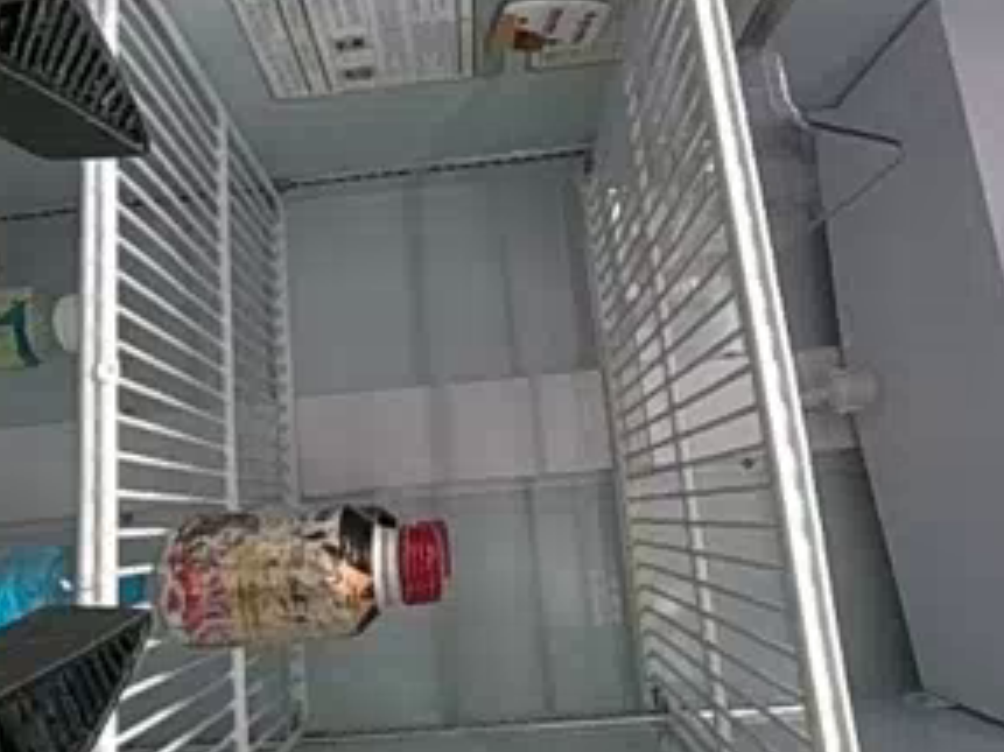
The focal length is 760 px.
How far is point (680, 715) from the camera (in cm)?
53.6
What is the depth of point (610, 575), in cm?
63.6
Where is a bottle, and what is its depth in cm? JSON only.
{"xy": [274, 578], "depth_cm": 34.8}
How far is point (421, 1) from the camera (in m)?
0.455
